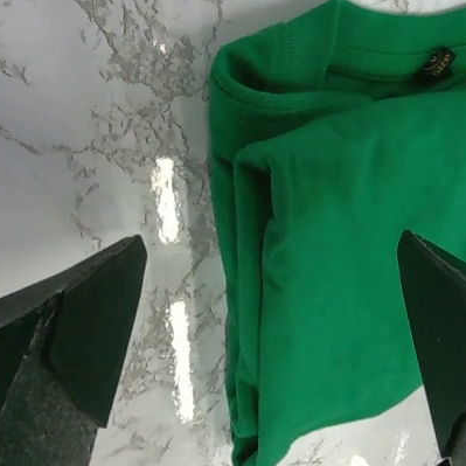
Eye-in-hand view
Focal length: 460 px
For alignment with the green cloth at (343,151), what lateral step should the arm take? -> 2.4 centimeters right
How far is the green cloth at (343,151) beyond where the jaws currently end, along the gripper axis? -> 2.2 centimeters
